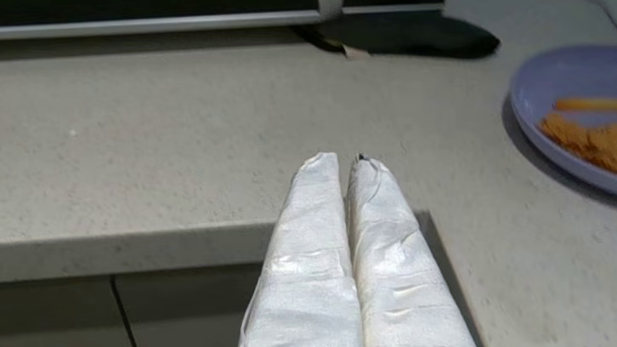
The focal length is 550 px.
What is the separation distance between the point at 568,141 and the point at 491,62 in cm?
12.8

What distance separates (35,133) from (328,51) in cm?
26.6

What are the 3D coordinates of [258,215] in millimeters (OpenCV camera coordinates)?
(-34, 28, 361)

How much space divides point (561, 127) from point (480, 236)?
0.124 m

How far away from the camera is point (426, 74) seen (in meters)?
0.484

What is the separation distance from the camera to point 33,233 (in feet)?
1.160

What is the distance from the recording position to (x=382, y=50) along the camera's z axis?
0.505m

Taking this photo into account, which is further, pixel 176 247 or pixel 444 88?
pixel 444 88

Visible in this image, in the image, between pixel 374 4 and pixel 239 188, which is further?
pixel 374 4

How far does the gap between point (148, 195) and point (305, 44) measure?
0.758 ft

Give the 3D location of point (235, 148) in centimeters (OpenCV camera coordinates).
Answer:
(-5.6, -1.9, 41.8)

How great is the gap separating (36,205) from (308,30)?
0.955 ft

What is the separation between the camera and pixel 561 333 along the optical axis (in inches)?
11.55

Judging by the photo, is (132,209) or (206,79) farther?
(206,79)

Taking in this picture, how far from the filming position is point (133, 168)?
401 millimetres

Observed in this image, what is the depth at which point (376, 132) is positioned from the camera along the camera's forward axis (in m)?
0.426

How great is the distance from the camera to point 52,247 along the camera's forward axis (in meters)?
0.341

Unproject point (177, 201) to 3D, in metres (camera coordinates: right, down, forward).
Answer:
(-0.091, 0.020, 0.374)

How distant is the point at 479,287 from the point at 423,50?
0.261 m

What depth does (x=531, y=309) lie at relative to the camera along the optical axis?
305 millimetres

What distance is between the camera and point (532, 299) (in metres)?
0.310
